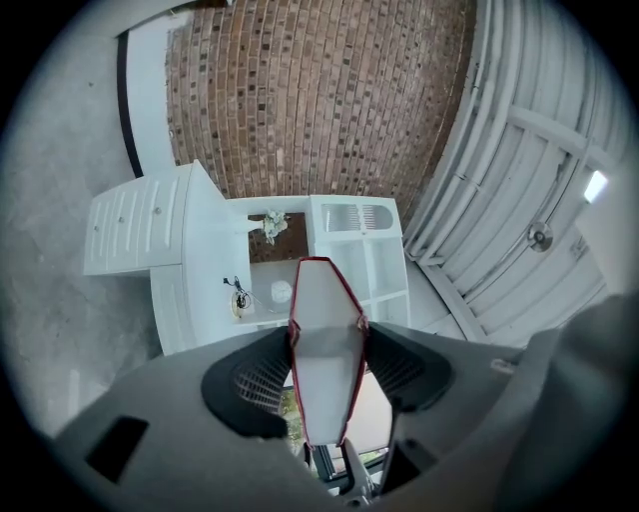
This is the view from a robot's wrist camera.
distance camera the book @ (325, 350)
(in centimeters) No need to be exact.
8

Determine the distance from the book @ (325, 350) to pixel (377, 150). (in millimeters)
1318

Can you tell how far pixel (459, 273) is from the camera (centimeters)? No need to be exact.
138

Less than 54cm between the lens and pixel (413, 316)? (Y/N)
N

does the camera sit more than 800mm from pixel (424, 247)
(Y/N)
Y

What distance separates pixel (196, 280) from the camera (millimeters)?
449

